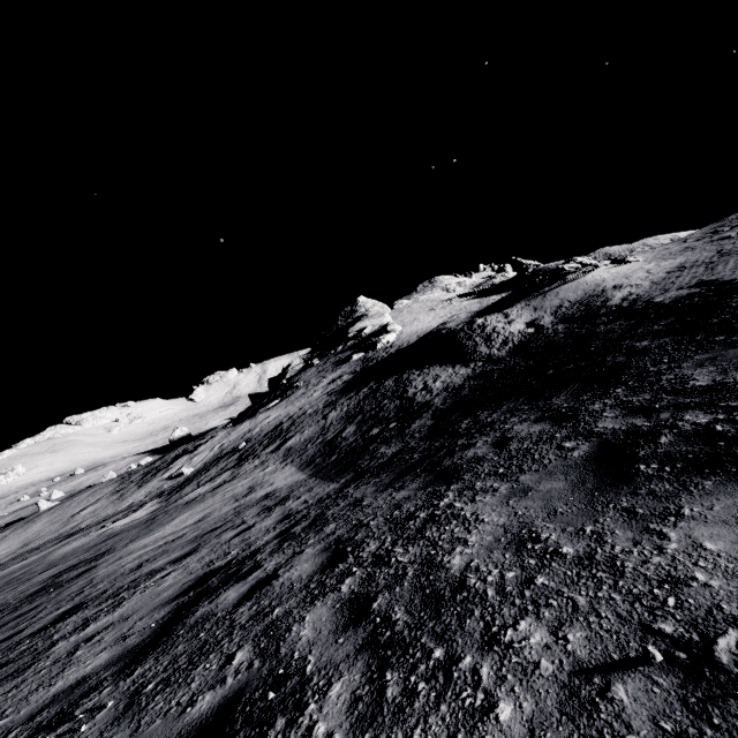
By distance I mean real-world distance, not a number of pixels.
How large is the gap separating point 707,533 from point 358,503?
5.08 meters

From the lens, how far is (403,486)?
20.8 ft

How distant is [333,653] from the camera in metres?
2.48

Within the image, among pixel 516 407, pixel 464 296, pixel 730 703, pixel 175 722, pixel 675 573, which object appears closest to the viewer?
pixel 730 703

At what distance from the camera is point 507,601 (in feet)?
7.44

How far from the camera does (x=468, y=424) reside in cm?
896

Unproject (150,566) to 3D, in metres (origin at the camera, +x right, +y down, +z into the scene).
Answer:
(-4.69, 4.25, 7.93)

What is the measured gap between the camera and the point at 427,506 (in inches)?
183

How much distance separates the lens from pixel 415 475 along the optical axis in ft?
21.7

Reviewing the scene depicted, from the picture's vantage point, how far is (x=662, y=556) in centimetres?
209

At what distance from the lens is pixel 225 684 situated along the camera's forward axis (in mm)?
2637

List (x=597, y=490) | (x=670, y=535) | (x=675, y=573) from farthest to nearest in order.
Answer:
(x=597, y=490) → (x=670, y=535) → (x=675, y=573)

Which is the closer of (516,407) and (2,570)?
(516,407)

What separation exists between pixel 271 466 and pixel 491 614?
52.7 ft

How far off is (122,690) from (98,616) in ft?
11.4

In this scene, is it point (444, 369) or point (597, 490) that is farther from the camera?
point (444, 369)

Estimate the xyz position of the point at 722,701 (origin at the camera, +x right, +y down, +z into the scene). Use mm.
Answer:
(1236, 1163, 1290)

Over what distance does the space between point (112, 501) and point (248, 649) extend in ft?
103

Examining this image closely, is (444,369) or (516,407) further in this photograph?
(444,369)

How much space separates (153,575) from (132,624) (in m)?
2.39

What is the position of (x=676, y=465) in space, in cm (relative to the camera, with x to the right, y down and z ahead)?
(250, 78, 301)

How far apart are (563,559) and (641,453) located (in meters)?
1.72

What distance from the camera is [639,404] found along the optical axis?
194 inches
